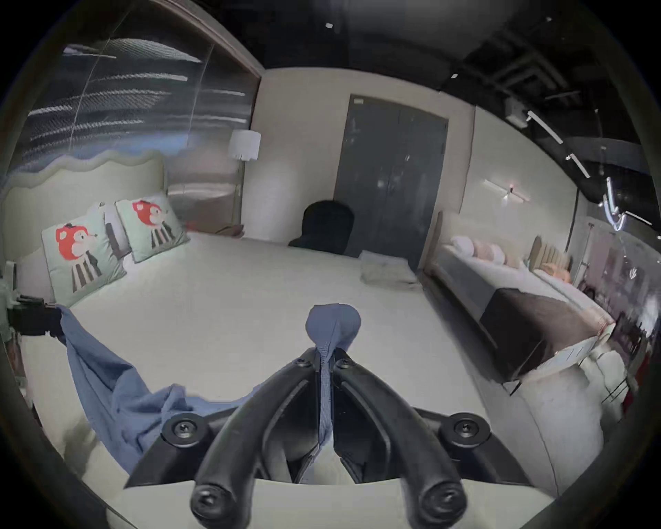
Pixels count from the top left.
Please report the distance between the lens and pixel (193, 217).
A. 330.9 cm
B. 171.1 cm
B
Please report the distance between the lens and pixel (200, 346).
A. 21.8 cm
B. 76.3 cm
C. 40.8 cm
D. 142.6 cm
C
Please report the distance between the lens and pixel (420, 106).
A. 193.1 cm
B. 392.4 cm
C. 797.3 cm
A
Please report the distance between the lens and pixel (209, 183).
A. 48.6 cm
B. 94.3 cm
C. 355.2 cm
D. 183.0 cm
D
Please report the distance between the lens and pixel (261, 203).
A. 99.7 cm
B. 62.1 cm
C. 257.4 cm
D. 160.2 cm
C
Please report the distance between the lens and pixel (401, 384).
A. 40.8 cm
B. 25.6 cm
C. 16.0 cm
A
